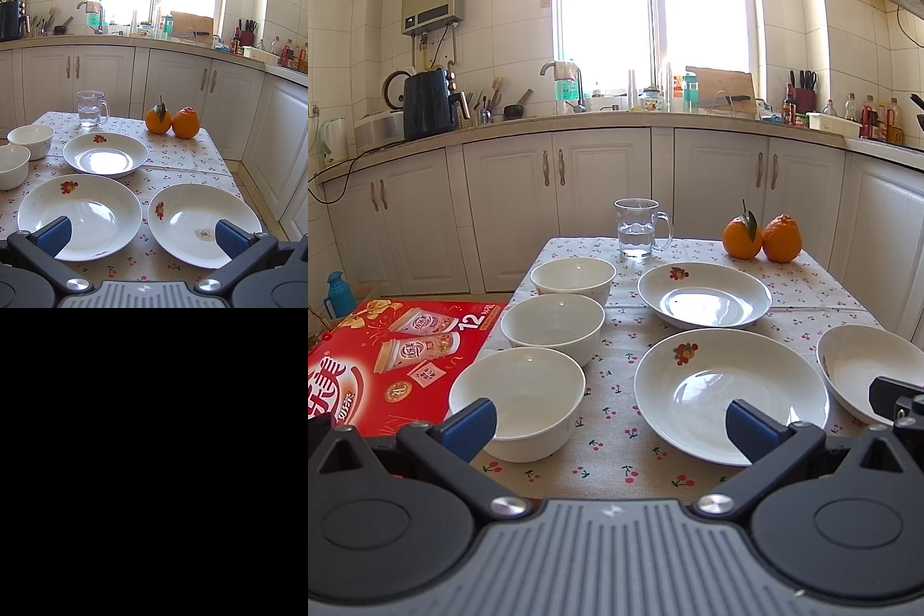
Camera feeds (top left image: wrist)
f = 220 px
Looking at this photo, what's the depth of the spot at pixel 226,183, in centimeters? It's about 47.5cm away.
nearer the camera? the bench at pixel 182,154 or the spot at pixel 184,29 Closer: the bench at pixel 182,154
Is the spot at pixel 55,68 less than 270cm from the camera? Yes
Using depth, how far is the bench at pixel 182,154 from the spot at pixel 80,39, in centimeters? I get 101.4cm.
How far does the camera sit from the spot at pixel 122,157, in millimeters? The spot at pixel 122,157 sits about 495mm away.
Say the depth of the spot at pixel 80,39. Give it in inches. Close to 44.8in.
